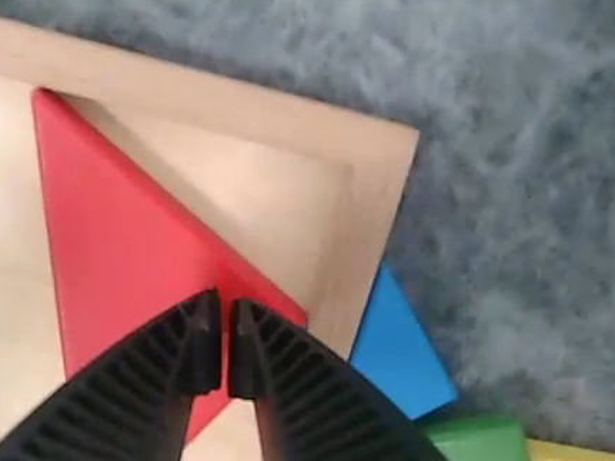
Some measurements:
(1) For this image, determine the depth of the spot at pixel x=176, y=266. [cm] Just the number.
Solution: 13.0
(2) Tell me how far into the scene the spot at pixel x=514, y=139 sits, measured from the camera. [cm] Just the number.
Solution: 13.2
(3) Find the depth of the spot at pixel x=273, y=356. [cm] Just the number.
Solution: 11.0
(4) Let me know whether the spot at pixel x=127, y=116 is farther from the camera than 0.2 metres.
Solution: no
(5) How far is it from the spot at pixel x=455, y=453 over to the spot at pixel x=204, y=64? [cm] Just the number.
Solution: 9.3
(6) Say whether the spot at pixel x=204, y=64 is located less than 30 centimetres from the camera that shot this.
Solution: yes
